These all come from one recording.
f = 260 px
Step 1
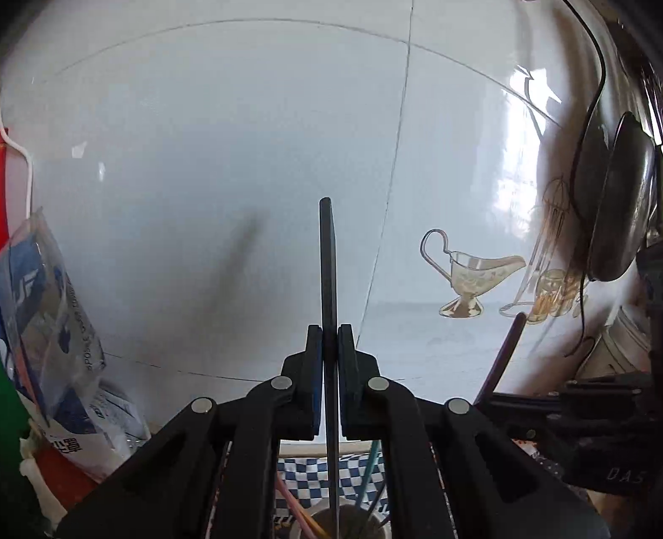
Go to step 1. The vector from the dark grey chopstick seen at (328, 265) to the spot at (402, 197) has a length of 8.1 cm.
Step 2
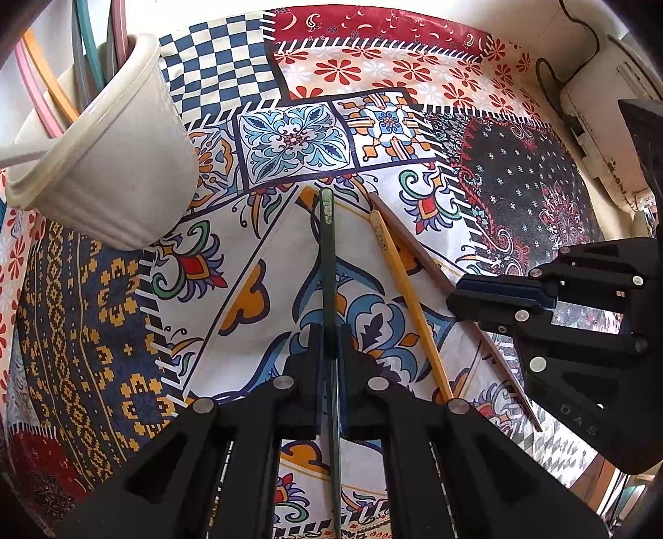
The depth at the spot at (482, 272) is 15.0 cm.
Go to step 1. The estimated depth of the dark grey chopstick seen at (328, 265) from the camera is 12.4 cm.
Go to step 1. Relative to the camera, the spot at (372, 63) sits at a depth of 12.6 cm.
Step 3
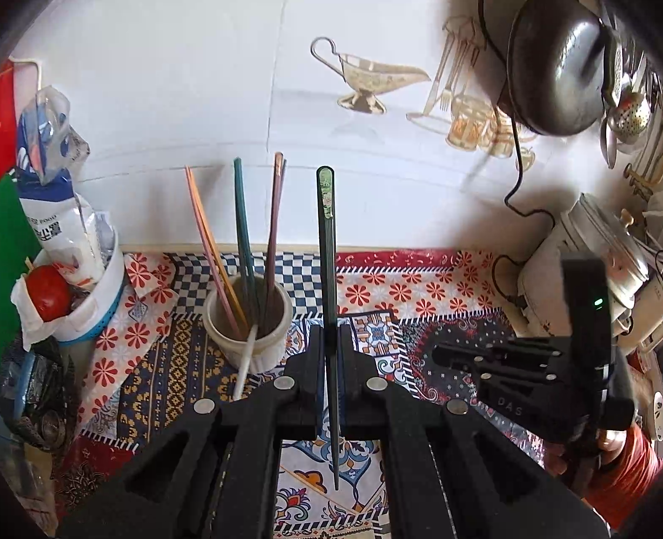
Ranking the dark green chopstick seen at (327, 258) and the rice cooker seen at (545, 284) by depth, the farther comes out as the rice cooker.
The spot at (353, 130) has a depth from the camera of 26.8 cm.
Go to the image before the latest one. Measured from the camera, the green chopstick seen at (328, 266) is 13.5 cm away.
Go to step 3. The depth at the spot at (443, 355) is 19.7 cm.
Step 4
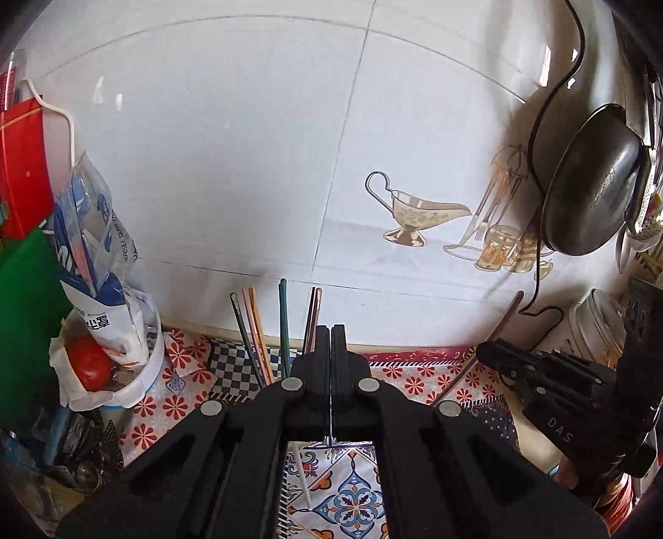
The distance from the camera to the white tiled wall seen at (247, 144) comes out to 21.8 cm.
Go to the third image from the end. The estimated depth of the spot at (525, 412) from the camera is 13.5 cm.
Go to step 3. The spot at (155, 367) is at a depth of 26.5 cm.
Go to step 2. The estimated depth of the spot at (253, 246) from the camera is 13.3 cm.
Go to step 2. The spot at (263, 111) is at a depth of 15.0 cm.
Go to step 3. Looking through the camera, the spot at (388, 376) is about 32.1 cm away.
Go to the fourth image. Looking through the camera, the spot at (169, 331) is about 36.7 cm away.
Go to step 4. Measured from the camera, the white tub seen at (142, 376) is 24.5 cm away.
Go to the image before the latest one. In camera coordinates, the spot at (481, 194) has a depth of 35.6 cm.
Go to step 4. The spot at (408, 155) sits 23.1 cm from the camera.
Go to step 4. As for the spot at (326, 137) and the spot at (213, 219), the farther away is the spot at (213, 219).
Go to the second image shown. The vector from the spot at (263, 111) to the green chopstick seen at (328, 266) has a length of 11.7 cm.
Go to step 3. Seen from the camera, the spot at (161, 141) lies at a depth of 23.1 cm.
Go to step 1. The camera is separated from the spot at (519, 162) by 16.6 cm.
